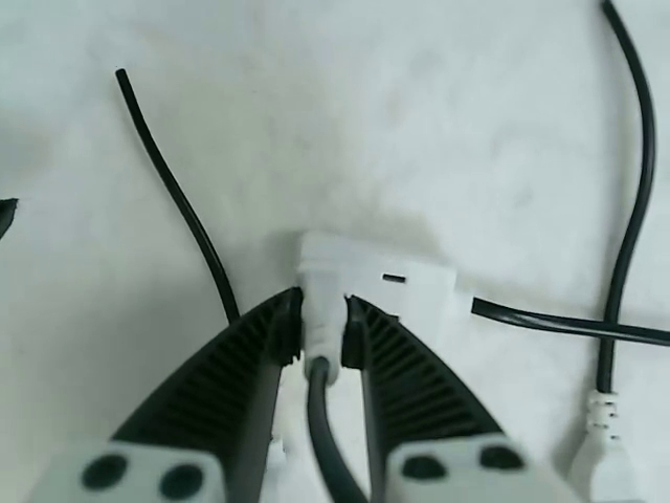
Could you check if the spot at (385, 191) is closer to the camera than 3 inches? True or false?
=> False.
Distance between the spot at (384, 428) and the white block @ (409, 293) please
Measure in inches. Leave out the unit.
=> 2.7
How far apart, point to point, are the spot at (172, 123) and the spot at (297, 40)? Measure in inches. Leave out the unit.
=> 2.0
